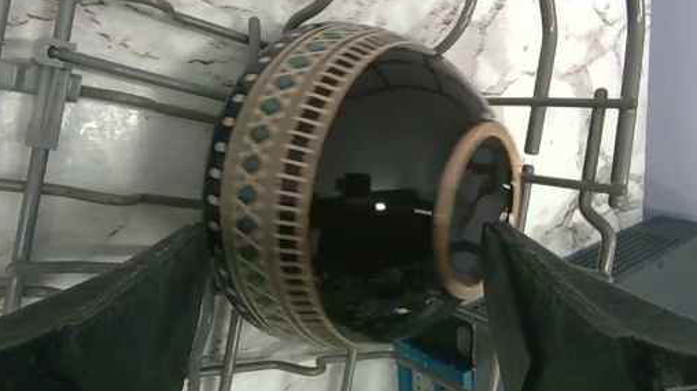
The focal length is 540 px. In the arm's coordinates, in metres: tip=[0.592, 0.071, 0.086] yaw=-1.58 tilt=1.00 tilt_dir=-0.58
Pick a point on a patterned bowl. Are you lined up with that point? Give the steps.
Patterned bowl: at (360, 169)
Spot straight below the gripper: (350, 236)
Error right in the picture ≈ -0.011 m
Error up in the picture ≈ 0.020 m
Picture right, in the arm's axes = (cos(yaw), sin(yaw)) = (cos(-1.58), sin(-1.58)) = (-0.009, -1.000)
Picture up, in the arm's axes = (-sin(yaw), cos(yaw)) = (1.000, -0.009)
Move = error right × picture right + error up × picture up = -0.011 × (-0.009, -1.000) + 0.020 × (1.000, -0.009) = (0.020, 0.011) m
Target = tip + move = (0.592, 0.071) + (0.020, 0.011) = (0.612, 0.082) m
Distance to move = √(0.020² + 0.011²) = 0.023 m
Lined up (within 0.02 m)? 0.023 ≥ 0.02, so no
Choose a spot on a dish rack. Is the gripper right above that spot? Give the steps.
Dish rack: at (45, 78)
Spot straight below the gripper: (350, 236)
Error right in the picture ≈ -0.064 m
Error up in the picture ≈ 0.045 m
Picture right, in the arm's axes = (cos(yaw), sin(yaw)) = (cos(-1.58), sin(-1.58)) = (-0.009, -1.000)
Picture up, in the arm's axes = (-sin(yaw), cos(yaw)) = (1.000, -0.009)
Move = error right × picture right + error up × picture up = -0.064 × (-0.009, -1.000) + 0.045 × (1.000, -0.009) = (0.046, 0.064) m
Target = tip + move = (0.592, 0.071) + (0.046, 0.064) = (0.638, 0.135) m
Distance to move = √(0.046² + 0.064²) = 0.079 m
Lined up (within 0.02 m)? 0.079 ≥ 0.02, so no
